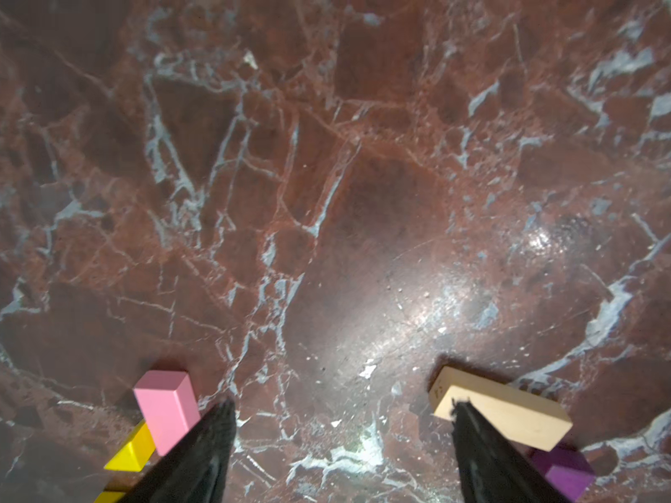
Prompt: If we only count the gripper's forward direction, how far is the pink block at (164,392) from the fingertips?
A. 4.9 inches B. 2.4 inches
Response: B

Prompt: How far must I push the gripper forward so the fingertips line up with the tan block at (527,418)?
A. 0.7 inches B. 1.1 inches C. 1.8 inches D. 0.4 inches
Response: C

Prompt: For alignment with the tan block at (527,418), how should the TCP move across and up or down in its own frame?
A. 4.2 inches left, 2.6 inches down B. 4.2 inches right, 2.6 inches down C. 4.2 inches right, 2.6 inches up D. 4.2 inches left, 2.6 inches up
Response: B

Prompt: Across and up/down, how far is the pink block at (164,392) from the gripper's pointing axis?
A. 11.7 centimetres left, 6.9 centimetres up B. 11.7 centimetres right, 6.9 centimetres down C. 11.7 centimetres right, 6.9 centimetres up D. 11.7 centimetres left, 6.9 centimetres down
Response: D

